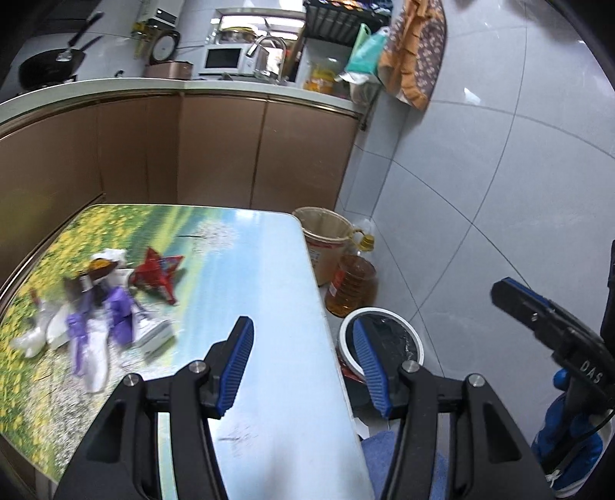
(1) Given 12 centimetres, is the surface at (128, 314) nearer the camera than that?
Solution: no
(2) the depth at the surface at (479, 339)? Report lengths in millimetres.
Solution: 376 millimetres
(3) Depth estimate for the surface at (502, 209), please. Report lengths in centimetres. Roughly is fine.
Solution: 36 centimetres
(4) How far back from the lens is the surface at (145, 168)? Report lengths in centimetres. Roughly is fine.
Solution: 79 centimetres
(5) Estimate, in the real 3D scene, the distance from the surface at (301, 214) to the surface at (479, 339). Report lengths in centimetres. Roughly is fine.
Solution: 84 centimetres
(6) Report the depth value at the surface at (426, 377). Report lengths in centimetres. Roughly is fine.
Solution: 7 centimetres
